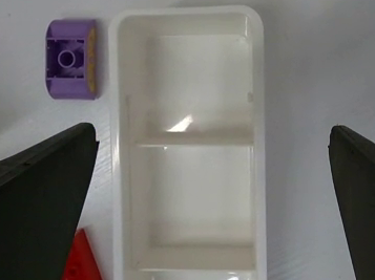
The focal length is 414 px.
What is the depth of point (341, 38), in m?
0.314
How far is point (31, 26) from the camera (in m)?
0.330
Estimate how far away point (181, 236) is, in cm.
32.0
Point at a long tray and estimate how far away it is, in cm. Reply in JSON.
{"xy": [188, 180], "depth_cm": 32.0}
